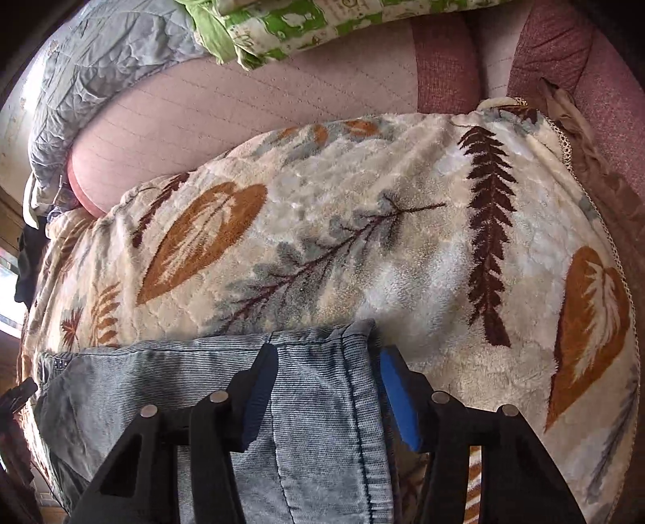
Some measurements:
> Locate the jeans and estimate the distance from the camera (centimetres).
[314, 386], 13.0 centimeters
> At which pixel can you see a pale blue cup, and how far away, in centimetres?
Not in the image
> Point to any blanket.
[363, 242]
